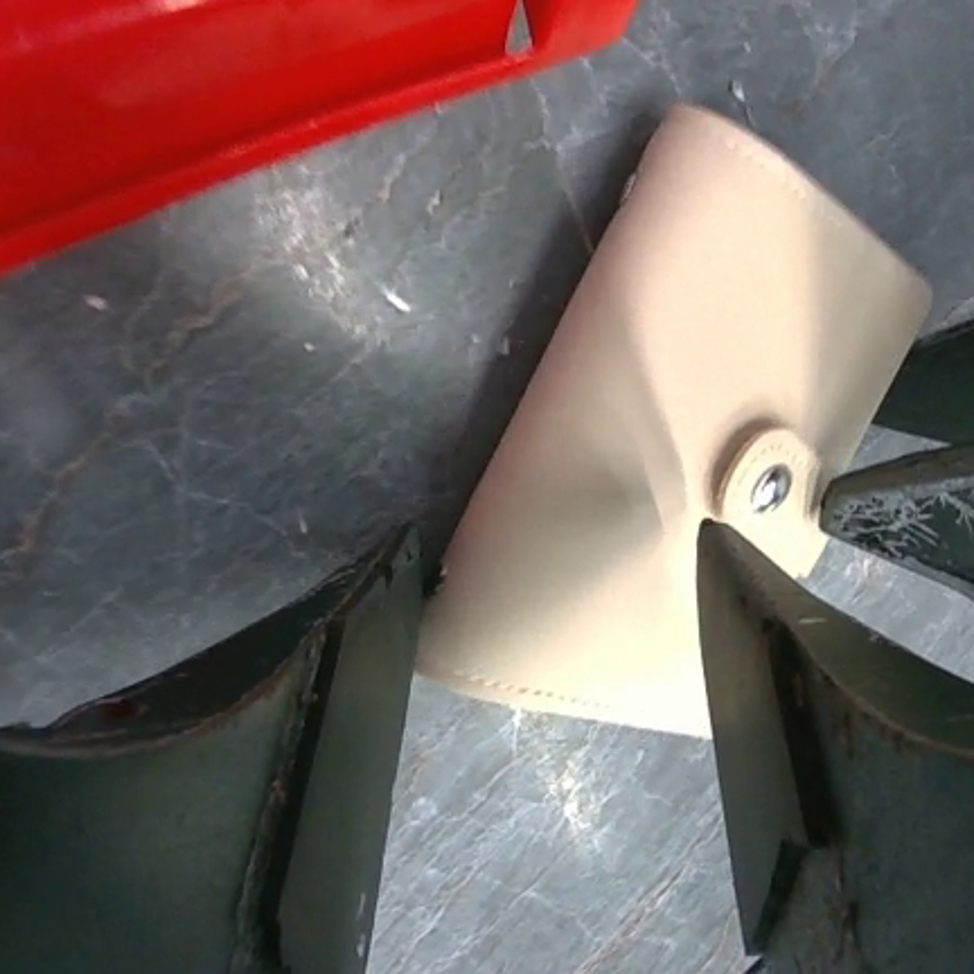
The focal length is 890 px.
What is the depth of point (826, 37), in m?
0.17
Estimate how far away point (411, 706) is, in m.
0.16
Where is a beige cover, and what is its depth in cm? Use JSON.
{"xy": [738, 330], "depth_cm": 15.5}
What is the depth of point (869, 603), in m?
0.24
